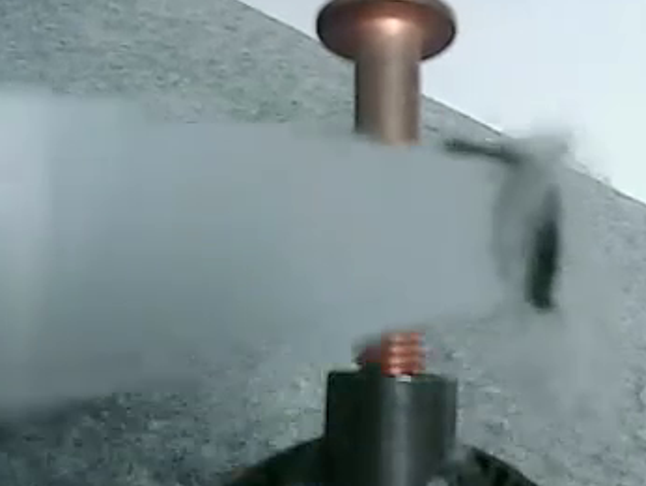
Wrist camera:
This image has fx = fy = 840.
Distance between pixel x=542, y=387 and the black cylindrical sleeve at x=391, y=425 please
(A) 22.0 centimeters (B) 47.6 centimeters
(A) 22.0 centimeters
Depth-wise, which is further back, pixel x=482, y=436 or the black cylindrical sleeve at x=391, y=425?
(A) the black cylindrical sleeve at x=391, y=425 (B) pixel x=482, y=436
(B) pixel x=482, y=436
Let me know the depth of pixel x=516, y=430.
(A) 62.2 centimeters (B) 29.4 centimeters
(B) 29.4 centimeters
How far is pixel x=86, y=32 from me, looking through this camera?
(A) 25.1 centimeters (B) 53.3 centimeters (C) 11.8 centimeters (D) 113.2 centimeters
(B) 53.3 centimeters
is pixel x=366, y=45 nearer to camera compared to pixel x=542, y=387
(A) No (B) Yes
(B) Yes
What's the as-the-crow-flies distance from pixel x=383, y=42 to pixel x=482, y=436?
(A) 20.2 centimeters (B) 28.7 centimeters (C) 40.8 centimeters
(A) 20.2 centimeters
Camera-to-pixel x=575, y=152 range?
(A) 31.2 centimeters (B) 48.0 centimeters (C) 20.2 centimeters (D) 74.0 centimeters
(B) 48.0 centimeters
